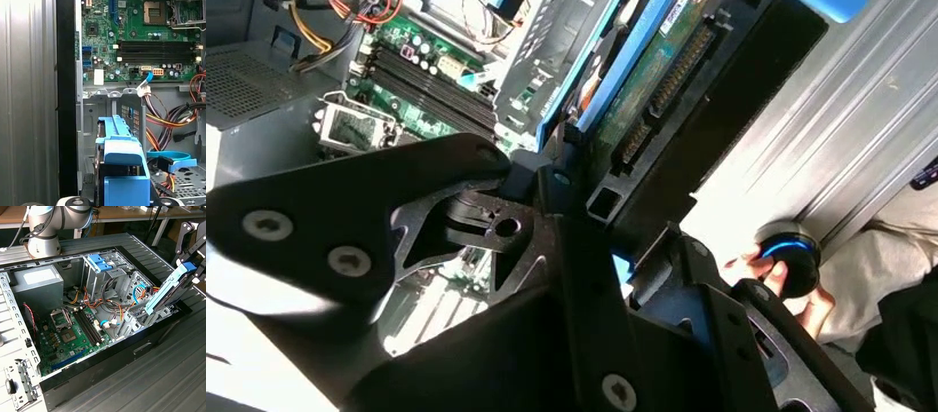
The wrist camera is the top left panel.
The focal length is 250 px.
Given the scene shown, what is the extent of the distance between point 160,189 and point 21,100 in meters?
0.268

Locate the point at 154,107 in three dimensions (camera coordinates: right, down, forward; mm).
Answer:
(92, 7, 445)

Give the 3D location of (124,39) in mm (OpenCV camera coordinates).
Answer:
(37, -109, 423)

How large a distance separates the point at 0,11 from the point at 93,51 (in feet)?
0.564

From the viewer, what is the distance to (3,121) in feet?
1.401

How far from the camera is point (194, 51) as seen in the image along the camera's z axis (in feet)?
1.435

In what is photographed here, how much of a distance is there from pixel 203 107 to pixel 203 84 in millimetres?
57

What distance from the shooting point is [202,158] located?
458 millimetres

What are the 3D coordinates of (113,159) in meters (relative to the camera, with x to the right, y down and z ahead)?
(0.005, 0.026, 0.115)

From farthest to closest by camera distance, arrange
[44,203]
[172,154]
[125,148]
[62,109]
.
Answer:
[44,203], [172,154], [62,109], [125,148]

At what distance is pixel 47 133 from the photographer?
0.439 m

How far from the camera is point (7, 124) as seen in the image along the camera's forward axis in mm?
428

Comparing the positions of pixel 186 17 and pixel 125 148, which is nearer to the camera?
pixel 125 148

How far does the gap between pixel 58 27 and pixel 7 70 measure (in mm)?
204

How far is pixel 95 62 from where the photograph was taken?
40.9cm

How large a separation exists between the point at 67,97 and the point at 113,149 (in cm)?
15.3

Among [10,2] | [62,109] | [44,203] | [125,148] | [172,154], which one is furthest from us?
[44,203]

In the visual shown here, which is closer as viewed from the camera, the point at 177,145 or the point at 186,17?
the point at 186,17

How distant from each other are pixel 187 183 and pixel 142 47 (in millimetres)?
225

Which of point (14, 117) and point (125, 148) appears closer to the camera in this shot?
point (125, 148)

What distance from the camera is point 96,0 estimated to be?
412mm

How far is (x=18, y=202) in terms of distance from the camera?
0.442 metres

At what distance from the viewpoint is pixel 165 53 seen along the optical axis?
0.430 meters
